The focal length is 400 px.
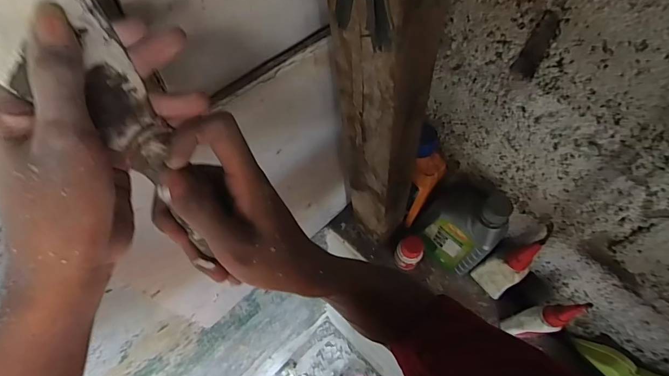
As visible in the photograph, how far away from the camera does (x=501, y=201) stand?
1.640ft

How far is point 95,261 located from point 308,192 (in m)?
0.359

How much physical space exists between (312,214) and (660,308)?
43.5 centimetres

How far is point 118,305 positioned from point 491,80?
1.461 ft

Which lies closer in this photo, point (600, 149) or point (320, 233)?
point (600, 149)

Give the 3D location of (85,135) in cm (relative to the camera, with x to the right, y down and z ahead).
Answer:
(-11.1, -2.4, 17.4)

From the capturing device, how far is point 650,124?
1.041 feet

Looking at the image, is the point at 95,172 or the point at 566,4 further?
the point at 566,4

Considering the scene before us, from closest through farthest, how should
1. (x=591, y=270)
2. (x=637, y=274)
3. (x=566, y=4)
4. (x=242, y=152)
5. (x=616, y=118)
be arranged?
(x=242, y=152) → (x=566, y=4) → (x=616, y=118) → (x=637, y=274) → (x=591, y=270)

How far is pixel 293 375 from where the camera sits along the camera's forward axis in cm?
146.7

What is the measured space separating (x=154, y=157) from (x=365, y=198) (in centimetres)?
36.0

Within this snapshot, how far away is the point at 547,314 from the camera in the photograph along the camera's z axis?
0.534 metres

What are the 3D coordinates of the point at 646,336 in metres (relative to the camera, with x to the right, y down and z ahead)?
(0.382, 0.181, 0.497)

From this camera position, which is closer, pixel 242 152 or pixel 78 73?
pixel 78 73

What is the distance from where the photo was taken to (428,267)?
0.676 m

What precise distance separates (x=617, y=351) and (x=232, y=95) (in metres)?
0.605

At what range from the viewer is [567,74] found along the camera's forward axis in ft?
1.125

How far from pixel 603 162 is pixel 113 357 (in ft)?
1.874

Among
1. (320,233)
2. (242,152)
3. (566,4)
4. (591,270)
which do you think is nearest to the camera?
(242,152)

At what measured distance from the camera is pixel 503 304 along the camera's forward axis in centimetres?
65.0

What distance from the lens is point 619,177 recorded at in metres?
0.373

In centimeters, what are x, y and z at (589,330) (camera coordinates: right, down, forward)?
(37.2, 20.8, 59.2)

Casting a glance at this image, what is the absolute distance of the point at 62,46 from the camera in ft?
0.559
